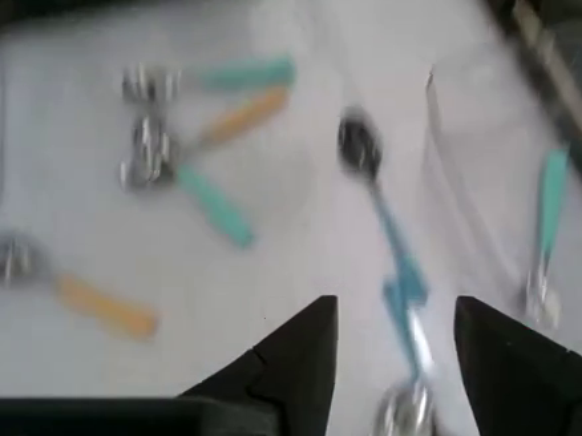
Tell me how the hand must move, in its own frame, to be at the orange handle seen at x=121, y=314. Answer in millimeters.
left: 223 mm, down: 142 mm, forward: 243 mm
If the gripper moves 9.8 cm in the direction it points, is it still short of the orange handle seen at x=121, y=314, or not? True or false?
true
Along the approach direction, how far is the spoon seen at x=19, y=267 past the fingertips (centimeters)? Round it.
around 28 cm
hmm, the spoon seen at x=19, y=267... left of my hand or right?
left
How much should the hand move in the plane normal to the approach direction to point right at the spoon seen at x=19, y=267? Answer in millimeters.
left: 335 mm, down: 111 mm
